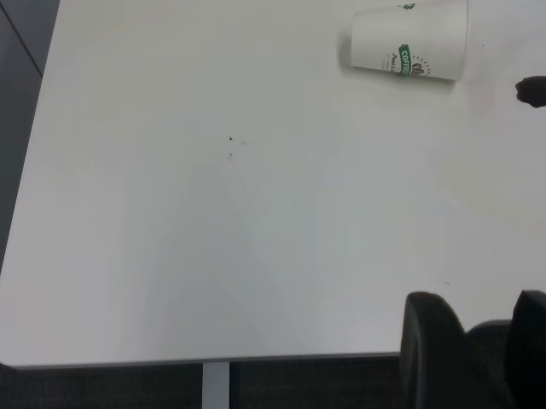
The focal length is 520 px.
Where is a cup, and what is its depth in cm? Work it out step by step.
Pixel: (409, 41)
Edge pixels: (350, 37), (466, 40)
Size in the image = sqrt((466 - 350)^2 + (40 - 37)^2) = 116 px
True size: about 11.7 cm
Depth = focal length * true size / size in the image = 520 * 11.7 / 116 = 52.4 cm
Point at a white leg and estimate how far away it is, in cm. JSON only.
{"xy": [215, 385], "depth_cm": 109.2}
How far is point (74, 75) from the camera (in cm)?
58.3
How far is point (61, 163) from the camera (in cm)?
53.1
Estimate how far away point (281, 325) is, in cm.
45.5
